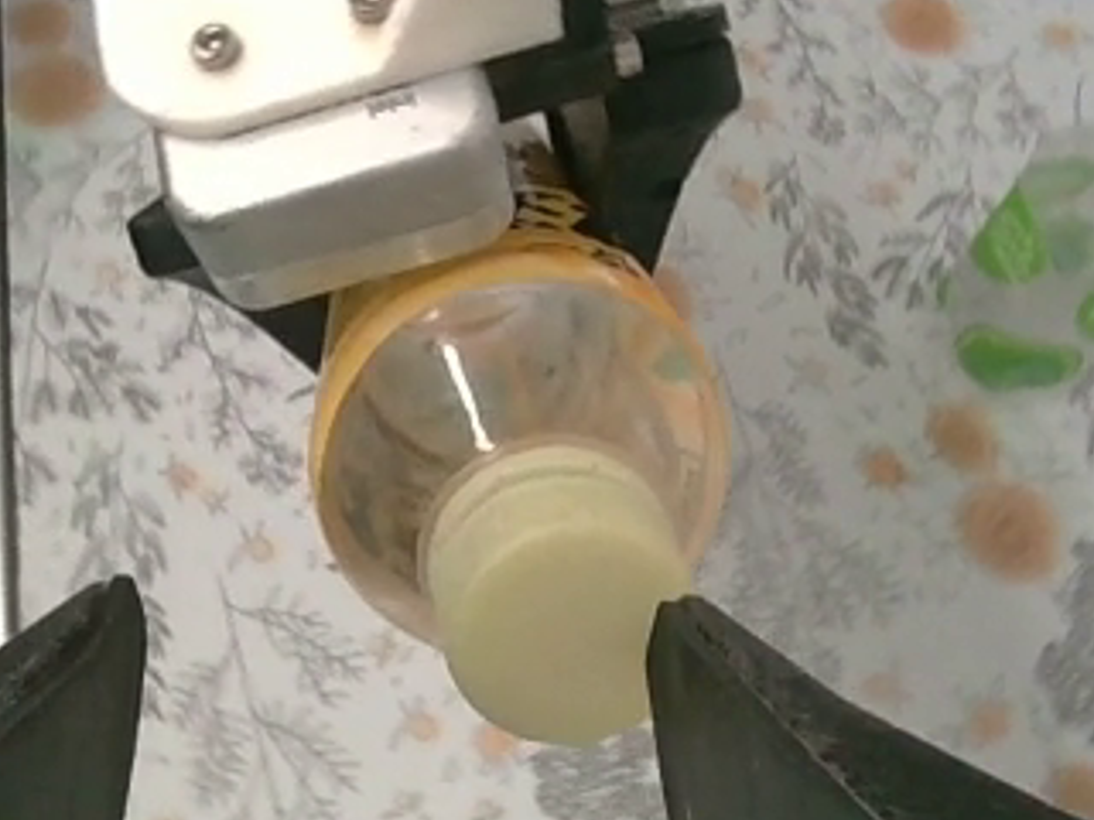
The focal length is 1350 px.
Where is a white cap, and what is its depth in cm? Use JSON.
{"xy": [552, 548], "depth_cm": 14.9}
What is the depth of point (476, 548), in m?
0.152
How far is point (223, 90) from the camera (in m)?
0.162
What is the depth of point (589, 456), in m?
0.160
